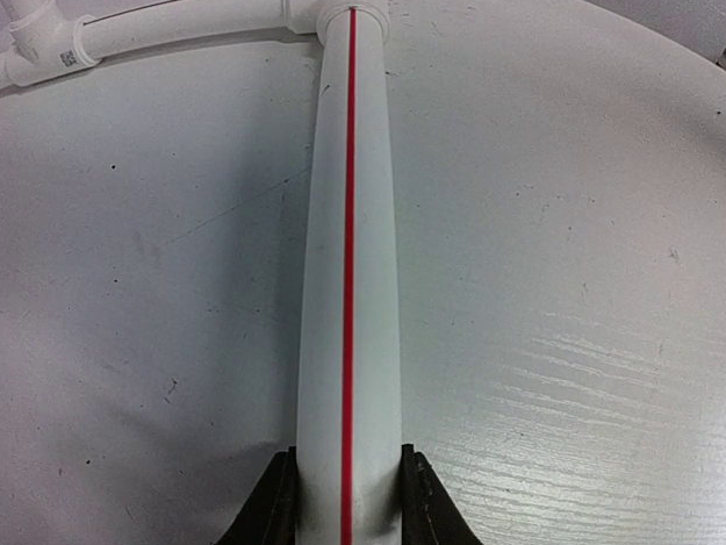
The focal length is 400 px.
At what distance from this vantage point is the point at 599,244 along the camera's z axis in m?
0.130

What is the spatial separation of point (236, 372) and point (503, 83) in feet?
0.560

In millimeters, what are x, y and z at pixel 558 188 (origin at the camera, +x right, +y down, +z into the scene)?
(77, -33, 141)

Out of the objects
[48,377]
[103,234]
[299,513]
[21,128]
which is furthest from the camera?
[21,128]

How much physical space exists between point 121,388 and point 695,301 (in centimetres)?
21.3

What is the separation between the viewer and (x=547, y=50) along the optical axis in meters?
0.185

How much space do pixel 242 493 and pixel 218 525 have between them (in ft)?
0.042

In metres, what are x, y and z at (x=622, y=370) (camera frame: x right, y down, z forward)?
(0.087, 0.033, 0.110)

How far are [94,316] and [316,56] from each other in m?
0.154

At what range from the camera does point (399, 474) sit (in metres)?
0.081

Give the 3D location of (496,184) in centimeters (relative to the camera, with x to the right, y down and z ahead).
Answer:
(5.0, -3.3, 14.1)

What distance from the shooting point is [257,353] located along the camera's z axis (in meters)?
0.113

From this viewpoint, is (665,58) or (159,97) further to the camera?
(665,58)

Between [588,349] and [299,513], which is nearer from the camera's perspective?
[299,513]

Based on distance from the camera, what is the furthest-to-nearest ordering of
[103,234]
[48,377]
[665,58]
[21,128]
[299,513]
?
[665,58], [21,128], [103,234], [48,377], [299,513]

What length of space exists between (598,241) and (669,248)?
39mm

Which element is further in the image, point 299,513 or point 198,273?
point 198,273

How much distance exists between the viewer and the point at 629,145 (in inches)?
6.05

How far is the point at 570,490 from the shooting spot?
0.095m

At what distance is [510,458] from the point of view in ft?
0.329

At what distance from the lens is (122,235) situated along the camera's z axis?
13.1 centimetres

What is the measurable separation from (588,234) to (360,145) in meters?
0.090

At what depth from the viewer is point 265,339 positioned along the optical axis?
0.115 meters
